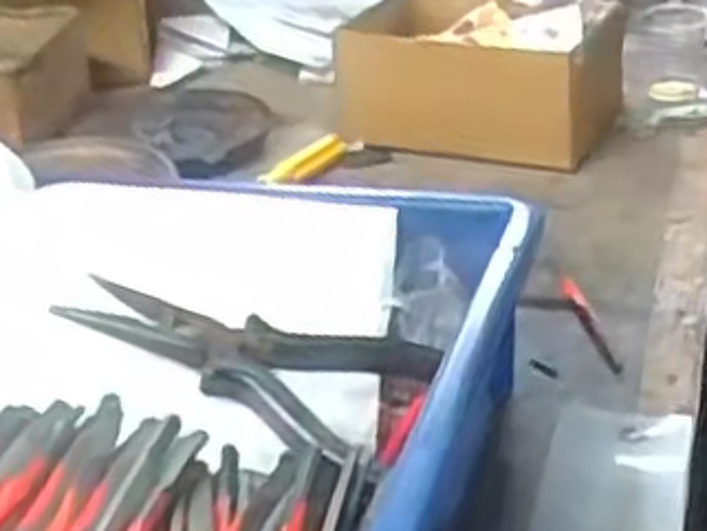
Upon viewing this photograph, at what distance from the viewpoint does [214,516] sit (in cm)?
39.2

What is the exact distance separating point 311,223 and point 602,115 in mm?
310

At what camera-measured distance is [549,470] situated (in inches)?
18.64

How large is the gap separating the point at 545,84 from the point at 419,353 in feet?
0.778

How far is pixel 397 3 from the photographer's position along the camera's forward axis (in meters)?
0.800

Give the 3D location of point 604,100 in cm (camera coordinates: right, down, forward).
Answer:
(15.6, -10.2, 77.5)

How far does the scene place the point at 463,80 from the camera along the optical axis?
69.7cm

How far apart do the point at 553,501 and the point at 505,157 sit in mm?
298

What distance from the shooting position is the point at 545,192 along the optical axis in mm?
710

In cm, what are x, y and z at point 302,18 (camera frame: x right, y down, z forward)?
(-3.4, -17.7, 92.2)

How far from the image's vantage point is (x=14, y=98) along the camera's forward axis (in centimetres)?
72.7

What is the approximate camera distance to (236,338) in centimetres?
48.7

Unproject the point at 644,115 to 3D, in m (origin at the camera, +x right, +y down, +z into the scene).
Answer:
(0.180, -0.092, 0.772)

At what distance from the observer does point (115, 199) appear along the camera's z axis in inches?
20.96

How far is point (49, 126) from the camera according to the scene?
2.428 feet

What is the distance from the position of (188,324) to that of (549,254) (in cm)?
21.2
